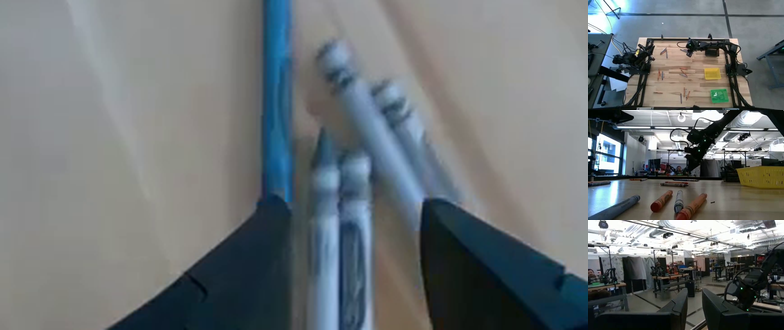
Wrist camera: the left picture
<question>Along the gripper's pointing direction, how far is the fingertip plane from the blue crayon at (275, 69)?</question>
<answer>0.069 meters</answer>
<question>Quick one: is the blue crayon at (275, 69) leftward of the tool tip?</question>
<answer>yes</answer>
